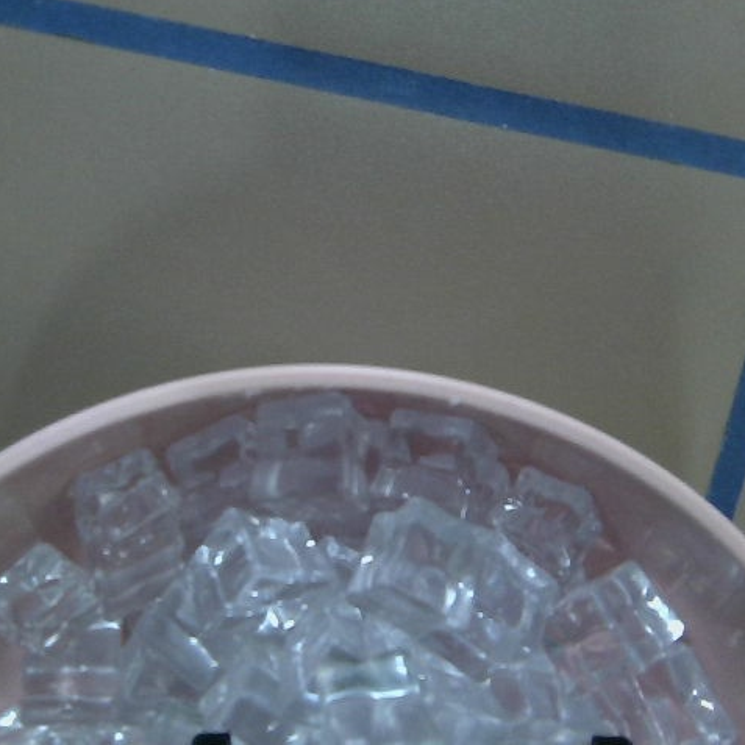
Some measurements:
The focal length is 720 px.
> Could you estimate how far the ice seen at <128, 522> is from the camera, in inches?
6.7 inches
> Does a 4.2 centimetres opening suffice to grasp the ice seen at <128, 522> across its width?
yes
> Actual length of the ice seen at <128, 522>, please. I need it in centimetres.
3.4 centimetres
